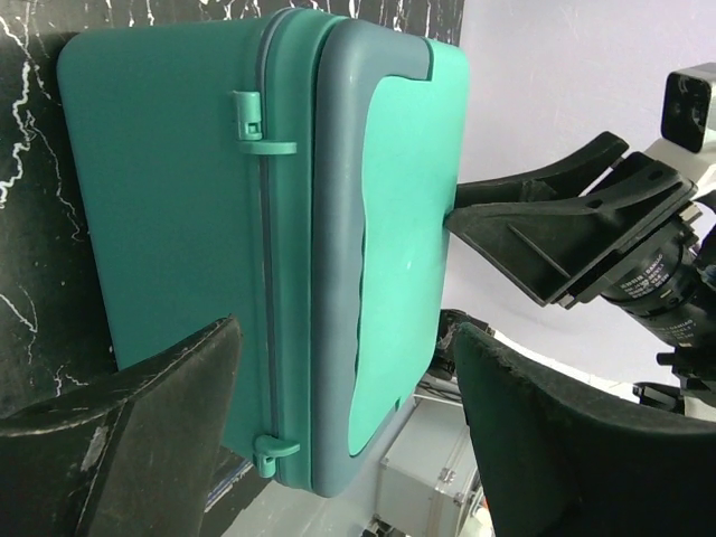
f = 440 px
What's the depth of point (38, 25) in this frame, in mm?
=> 189 mm
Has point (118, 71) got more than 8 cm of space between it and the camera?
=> yes
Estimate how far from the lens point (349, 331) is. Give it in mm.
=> 176 mm
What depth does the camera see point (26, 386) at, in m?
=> 0.219 m
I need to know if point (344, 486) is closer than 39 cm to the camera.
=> yes
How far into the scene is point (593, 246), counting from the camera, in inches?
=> 9.8 in
